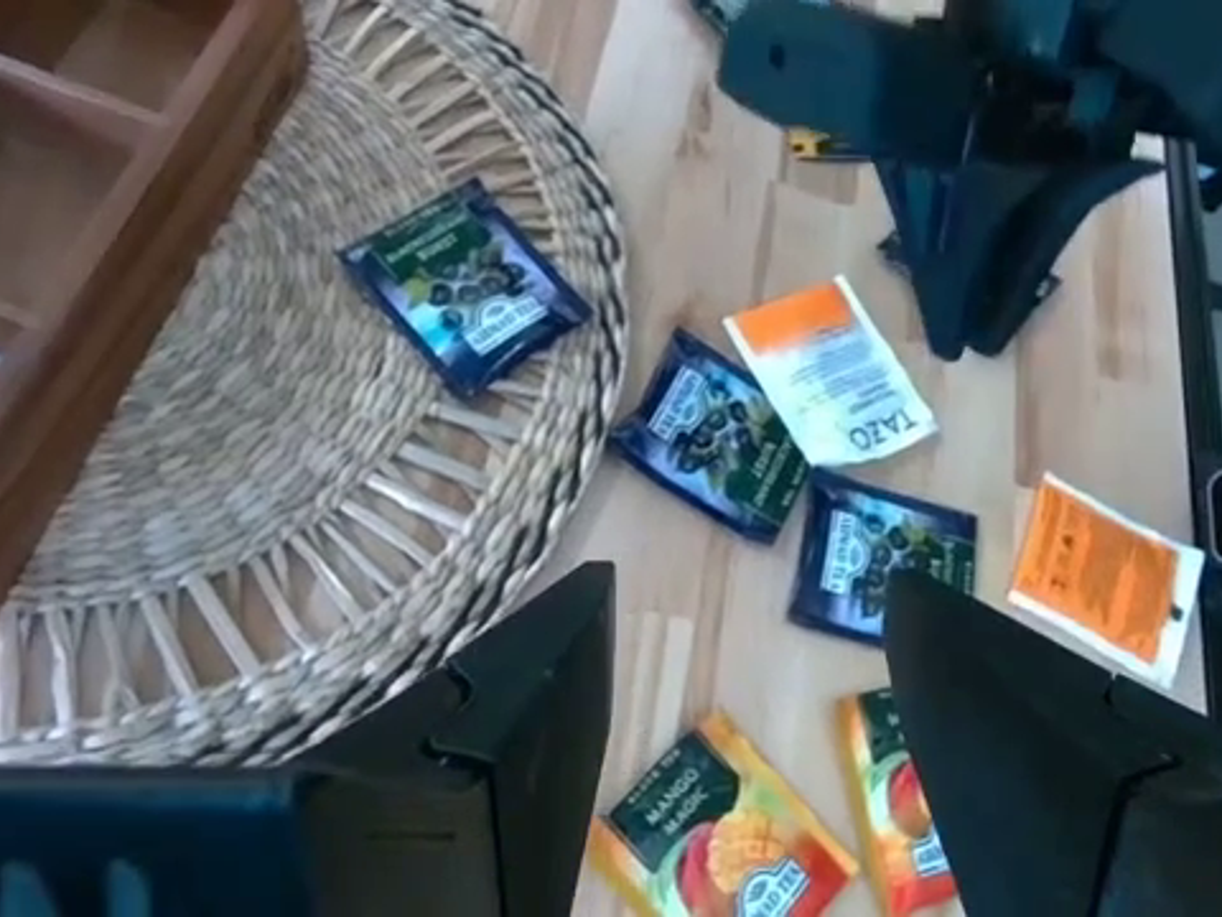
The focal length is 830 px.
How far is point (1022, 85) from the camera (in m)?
0.22
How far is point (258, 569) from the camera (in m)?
0.27
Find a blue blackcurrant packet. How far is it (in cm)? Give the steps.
Pixel: (877, 533)
Edge pixels: (864, 639), (902, 496)
Size in the image = √((902 - 864)² + (639 - 496)²) = 148 px
Physical size ≈ 6.1 cm
Depth = focal length · physical size / size in the image = 830 · 6.1 / 148 = 34.2 cm
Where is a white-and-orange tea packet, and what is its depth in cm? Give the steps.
Pixel: (821, 357)
Edge pixels: (783, 299), (882, 456)
Size in the image = √((882 - 783)² + (456 - 299)²) = 186 px
Physical size ≈ 8.1 cm
Depth = focal length · physical size / size in the image = 830 · 8.1 / 186 = 36.1 cm
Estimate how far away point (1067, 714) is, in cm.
6.8
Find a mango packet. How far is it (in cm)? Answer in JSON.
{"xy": [714, 844], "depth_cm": 27.5}
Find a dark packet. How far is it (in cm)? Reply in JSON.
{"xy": [451, 271], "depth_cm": 31.5}
